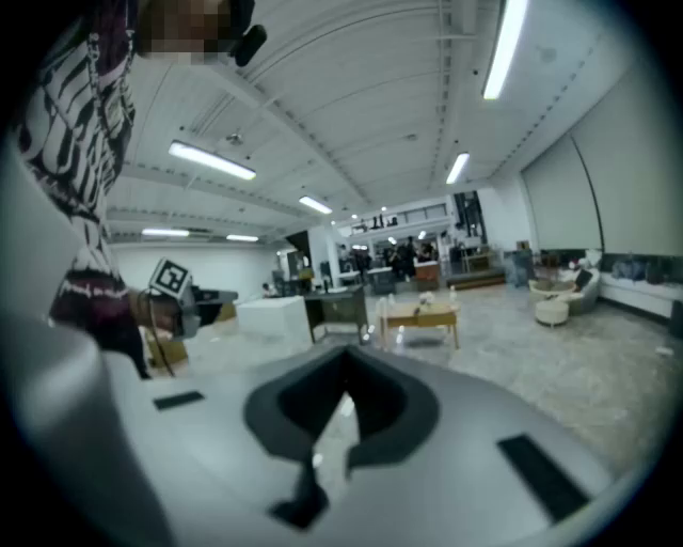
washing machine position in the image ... no washing machine visible
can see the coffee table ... yes
